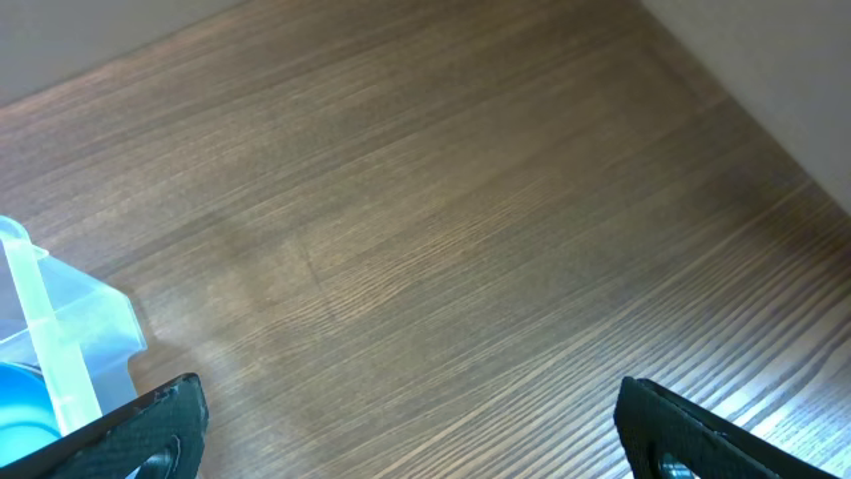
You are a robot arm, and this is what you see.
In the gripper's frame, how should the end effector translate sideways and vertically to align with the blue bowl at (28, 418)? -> 27.9 cm to the left / 17.1 cm down
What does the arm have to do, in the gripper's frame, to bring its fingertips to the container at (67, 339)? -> 21.5 cm to the left / 9.2 cm down / 13.6 cm forward
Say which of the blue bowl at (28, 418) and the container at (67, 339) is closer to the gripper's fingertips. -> the container
